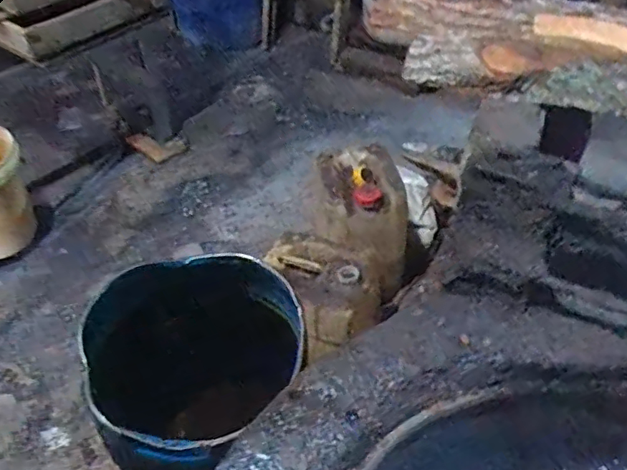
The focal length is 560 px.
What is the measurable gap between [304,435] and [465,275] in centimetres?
33.3

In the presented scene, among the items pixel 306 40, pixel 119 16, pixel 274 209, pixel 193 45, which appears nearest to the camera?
pixel 119 16

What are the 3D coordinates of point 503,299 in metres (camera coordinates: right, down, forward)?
(0.274, 0.094, 0.836)

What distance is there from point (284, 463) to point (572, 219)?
0.520m

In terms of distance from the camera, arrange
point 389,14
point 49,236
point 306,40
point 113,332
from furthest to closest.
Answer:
point 306,40
point 49,236
point 389,14
point 113,332

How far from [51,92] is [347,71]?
1.253 m

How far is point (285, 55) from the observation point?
2.620 metres

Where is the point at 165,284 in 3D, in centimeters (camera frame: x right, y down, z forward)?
(-26.7, 9.0, 99.9)

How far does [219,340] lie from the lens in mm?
1077

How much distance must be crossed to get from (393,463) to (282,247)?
65.5 cm

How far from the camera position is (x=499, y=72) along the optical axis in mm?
990

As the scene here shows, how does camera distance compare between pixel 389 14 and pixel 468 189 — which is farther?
pixel 389 14

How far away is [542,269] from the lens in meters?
0.831

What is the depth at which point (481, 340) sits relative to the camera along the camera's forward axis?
816mm

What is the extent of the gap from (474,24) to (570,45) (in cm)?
23.8

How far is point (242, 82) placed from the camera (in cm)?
253.9

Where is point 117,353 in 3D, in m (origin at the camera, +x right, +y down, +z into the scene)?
(-0.369, 0.224, 1.040)

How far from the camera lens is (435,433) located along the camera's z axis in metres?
0.913

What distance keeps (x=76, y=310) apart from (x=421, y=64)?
1.166 meters

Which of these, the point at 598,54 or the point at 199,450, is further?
the point at 598,54

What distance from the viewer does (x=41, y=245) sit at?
5.467 feet

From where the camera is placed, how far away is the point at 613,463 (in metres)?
0.920
